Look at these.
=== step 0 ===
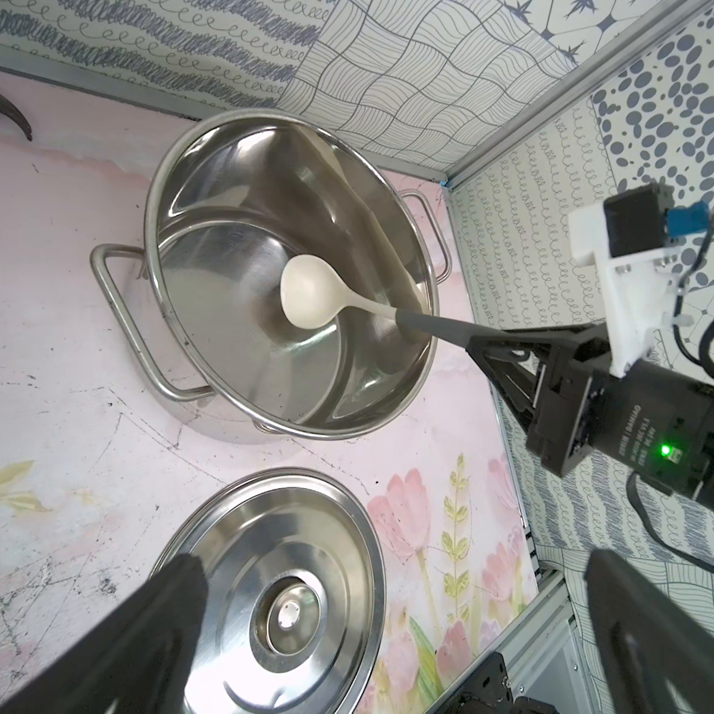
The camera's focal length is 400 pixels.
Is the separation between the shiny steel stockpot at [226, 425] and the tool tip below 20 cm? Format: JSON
{"estimate": false}
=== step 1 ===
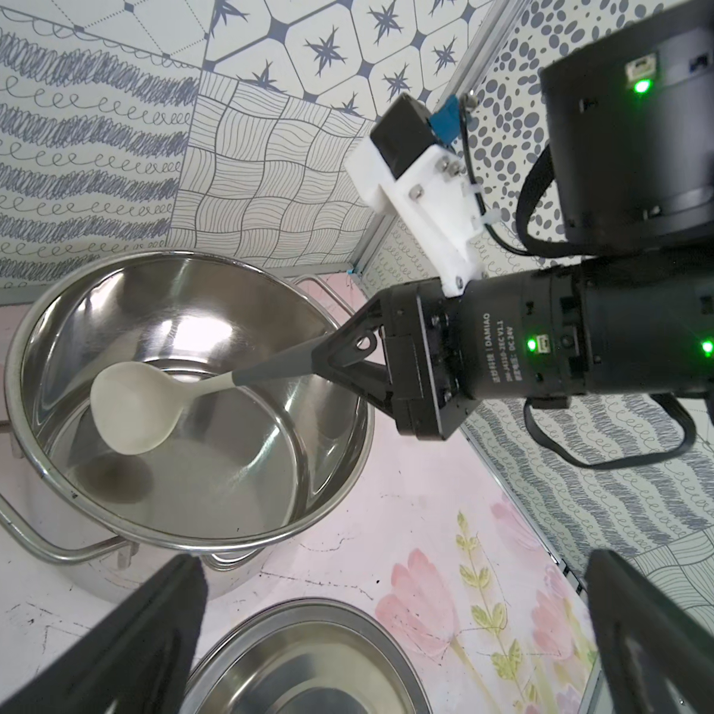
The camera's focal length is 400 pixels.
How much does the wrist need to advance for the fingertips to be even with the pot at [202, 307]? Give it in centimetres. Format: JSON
{"estimate_cm": 33.7}
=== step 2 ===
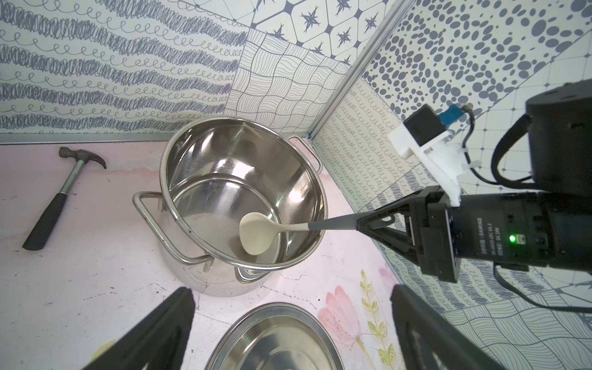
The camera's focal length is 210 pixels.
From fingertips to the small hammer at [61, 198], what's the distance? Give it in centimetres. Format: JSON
{"estimate_cm": 41.9}
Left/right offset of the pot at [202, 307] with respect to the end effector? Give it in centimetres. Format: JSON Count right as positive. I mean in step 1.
{"right_cm": -20.4}
